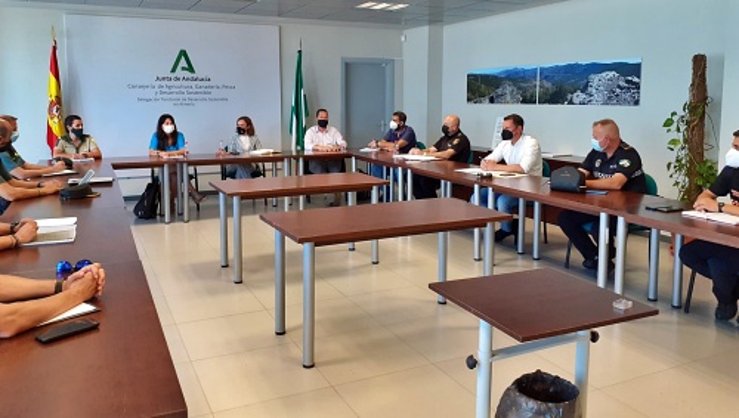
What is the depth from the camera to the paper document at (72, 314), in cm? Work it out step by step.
Edge pixels: (38, 325), (98, 308)
True span across the line of sight ≈ 18.3 cm
Span in the image = √((98 - 38)² + (325 - 308)²) = 62 px
Focal length ≈ 610 px
Depth = focal length · true span / span in the image = 610 · 18.3 / 62 = 180.0 cm
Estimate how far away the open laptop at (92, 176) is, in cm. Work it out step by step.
Edge pixels: (67, 181), (113, 178)
True span across the line of sight ≈ 34.4 cm
Span in the image = √((113 - 67)² + (181 - 178)²) = 46 px
Depth = focal length · true span / span in the image = 610 · 34.4 / 46 = 456.2 cm
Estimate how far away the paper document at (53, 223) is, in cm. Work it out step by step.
Edge pixels: (36, 223), (77, 220)
True span across the line of sight ≈ 20.1 cm
Span in the image = √((77 - 36)² + (223 - 220)²) = 41 px
Depth = focal length · true span / span in the image = 610 · 20.1 / 41 = 299.0 cm
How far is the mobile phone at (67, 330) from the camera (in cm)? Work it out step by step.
Edge pixels: (35, 339), (97, 321)
True span across the line of sight ≈ 17.3 cm
Span in the image = √((97 - 35)² + (339 - 321)²) = 65 px
Depth = focal length · true span / span in the image = 610 · 17.3 / 65 = 162.4 cm
